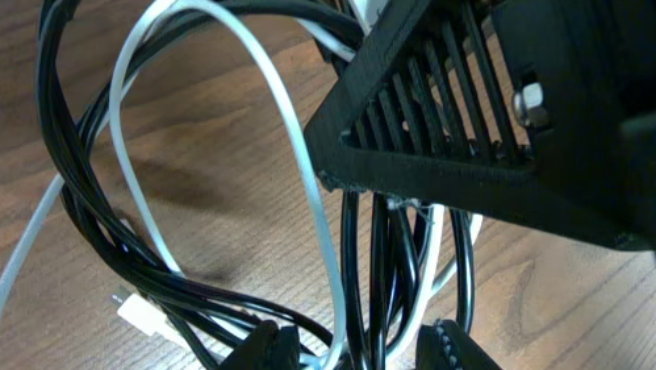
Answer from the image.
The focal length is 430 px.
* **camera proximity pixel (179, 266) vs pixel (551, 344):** pixel (179, 266)
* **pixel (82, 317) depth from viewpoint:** 207 mm
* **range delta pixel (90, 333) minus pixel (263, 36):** -37 mm
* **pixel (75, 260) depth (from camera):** 208 mm
